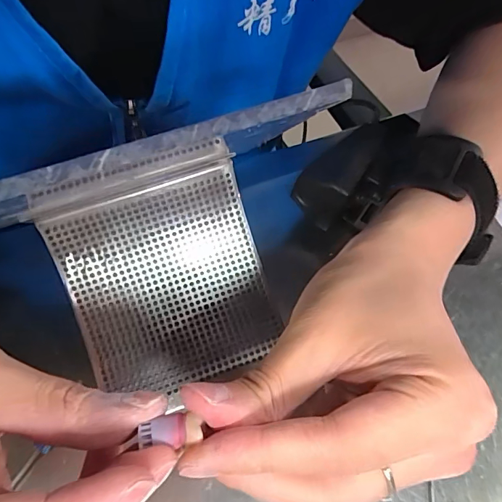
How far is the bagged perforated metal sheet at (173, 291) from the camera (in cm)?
22.0
